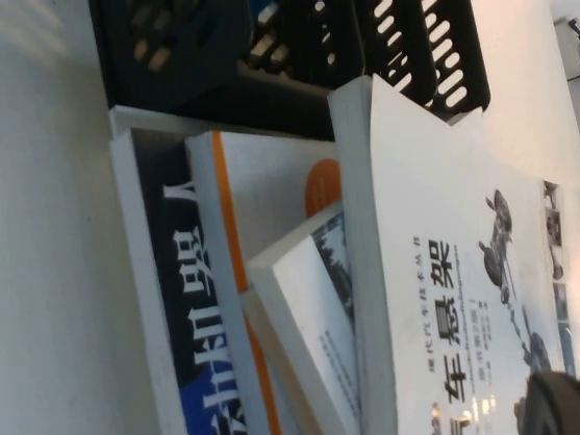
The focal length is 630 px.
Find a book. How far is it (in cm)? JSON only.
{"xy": [299, 309], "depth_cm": 25.1}
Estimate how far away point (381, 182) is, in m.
0.27
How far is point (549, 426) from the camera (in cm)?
9.6
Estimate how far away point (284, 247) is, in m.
0.26
